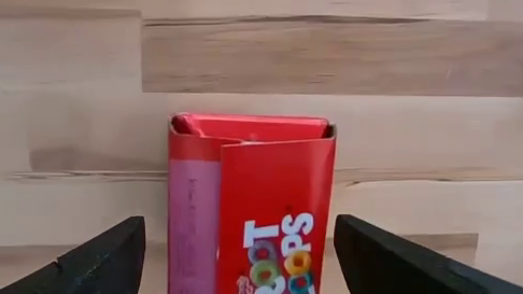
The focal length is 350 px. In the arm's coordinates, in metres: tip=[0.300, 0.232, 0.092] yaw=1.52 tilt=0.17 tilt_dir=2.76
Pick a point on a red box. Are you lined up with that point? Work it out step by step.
Red box: pixel (251, 163)
Going straight down, the gripper lands at: (244, 228)
Gap right in the picture ≈ -0.003 m
Gap up in the picture ≈ 0.026 m
Picture right, in the arm's axes = (cos(yaw), sin(yaw)) = (cos(1.52), sin(1.52)) = (0.051, 0.999)
Picture up, in the arm's axes = (-sin(yaw), cos(yaw)) = (-0.999, 0.051)
Move = gap right × picture right + gap up × picture up = -0.003 × (0.051, 0.999) + 0.026 × (-0.999, 0.051) = (-0.026, -0.002) m
New position = tip + move = (0.300, 0.232) + (-0.026, -0.002) = (0.274, 0.230) m
Length of the move = √((-0.026)² + (-0.002)²) = 0.026 m
Lined up (within 0.02 m)? 0.026 ≥ 0.02, so no
